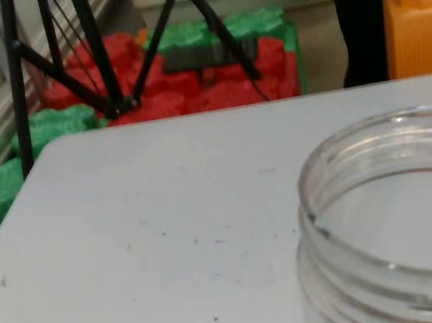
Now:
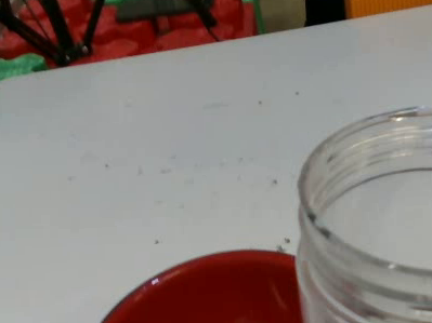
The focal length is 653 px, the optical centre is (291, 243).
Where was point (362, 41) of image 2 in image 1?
[407, 105]
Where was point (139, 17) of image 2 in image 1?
[184, 69]
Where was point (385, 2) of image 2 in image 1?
[429, 62]
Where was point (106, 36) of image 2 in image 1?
[154, 87]
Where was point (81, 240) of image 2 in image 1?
[137, 314]
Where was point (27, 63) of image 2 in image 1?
[78, 114]
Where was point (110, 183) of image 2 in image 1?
[164, 253]
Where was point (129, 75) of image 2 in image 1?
[178, 136]
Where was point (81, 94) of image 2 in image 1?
[133, 155]
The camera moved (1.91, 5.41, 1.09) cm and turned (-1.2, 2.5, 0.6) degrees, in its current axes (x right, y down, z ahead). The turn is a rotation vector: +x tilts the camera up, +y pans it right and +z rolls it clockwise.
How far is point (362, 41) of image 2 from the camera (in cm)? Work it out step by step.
Match in image 1: (407, 105)
Lens distortion: small
Without the rotation = (407, 105) rotated by (1.2, -2.5, -0.6) degrees = (377, 91)
Parallax in y = 91 - 41 = 50 px
Pixels from centre = 91 - 243 = -152 px
Depth = (focal length · move down - pixels from centre · move ahead) / parallax = (653 · 5.41 - (-152) · 1.09) / 50 = (3532.73 - (-165.68)) / 50 = 3698.41 / 50 = 74.0 cm
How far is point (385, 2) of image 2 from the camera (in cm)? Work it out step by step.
Match in image 1: (429, 62)
Lens distortion: small
Without the rotation = (429, 62) rotated by (1.2, -2.5, -0.6) degrees = (398, 47)
Parallax in y = 47 - 2 = 45 px
Pixels from centre = 47 - 243 = -196 px
Depth = (focal length · move down - pixels from centre · move ahead) / parallax = (653 · 5.41 - (-196) · 1.09) / 45 = (3532.73 - (-213.64)) / 45 = 3746.37 / 45 = 83.3 cm
